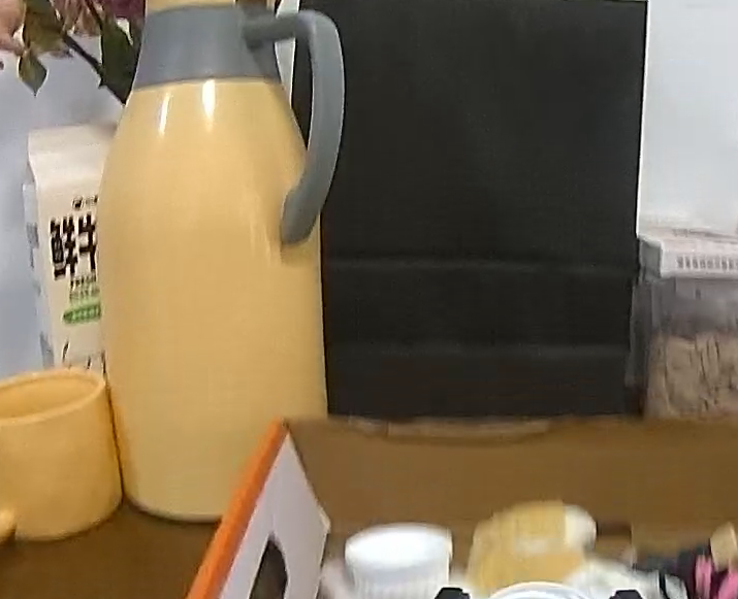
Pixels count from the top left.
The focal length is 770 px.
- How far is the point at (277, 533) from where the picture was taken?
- Close to 333 mm.
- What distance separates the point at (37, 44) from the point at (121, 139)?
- I'd say 147 mm.
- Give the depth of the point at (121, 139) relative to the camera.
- Approximately 425 mm.
